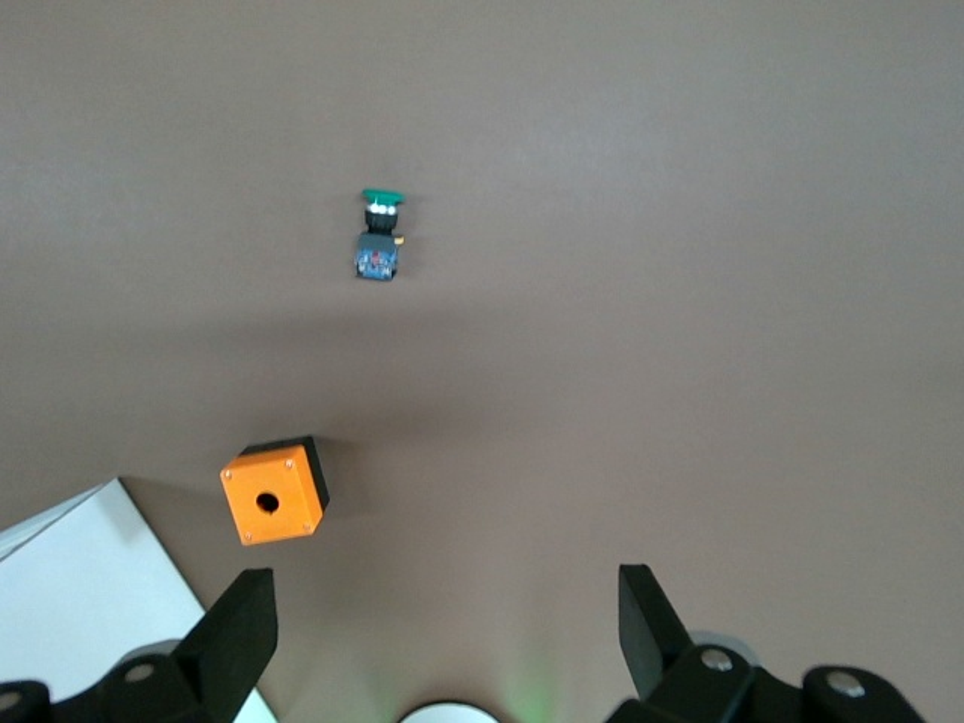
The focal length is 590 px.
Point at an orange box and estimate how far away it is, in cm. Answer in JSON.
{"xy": [276, 490], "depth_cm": 54.0}
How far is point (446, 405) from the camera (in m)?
0.586
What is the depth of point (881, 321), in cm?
56.5
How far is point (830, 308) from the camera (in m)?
0.562
